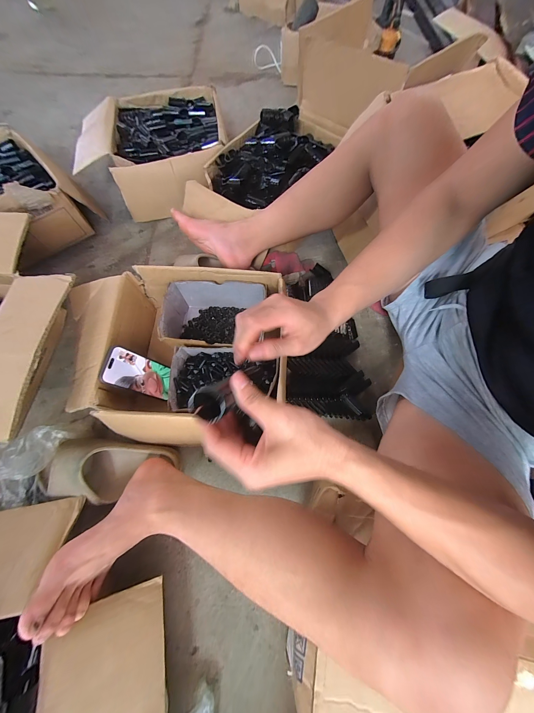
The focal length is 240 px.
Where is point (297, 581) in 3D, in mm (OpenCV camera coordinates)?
(33, 248, 263)

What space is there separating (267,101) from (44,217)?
3.278 feet

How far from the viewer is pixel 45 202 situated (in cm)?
57.5

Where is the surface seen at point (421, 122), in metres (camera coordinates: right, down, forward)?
(0.258, -0.388, 0.395)

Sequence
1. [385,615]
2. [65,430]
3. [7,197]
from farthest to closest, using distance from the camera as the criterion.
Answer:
1. [7,197]
2. [65,430]
3. [385,615]

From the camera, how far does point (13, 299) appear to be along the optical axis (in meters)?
0.453

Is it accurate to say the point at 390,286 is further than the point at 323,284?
No

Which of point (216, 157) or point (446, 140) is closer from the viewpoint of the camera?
point (446, 140)

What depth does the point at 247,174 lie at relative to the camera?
23.98 inches

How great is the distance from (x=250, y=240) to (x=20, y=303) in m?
0.465

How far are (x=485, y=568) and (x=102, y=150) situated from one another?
111.1 centimetres

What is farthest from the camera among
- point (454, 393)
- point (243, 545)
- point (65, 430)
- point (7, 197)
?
point (7, 197)

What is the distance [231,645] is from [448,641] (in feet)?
1.181

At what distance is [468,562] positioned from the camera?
202mm

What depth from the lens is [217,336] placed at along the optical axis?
563mm

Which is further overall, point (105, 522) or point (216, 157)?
point (216, 157)

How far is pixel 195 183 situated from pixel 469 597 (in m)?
0.838

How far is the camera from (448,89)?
1.692 feet

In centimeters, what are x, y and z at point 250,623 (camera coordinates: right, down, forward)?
(-2.8, 44.3, 39.4)

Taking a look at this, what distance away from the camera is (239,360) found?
26.8cm

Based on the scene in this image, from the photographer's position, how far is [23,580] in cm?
31.7

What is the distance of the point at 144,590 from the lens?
0.352m

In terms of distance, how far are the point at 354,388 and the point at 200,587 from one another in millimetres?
456
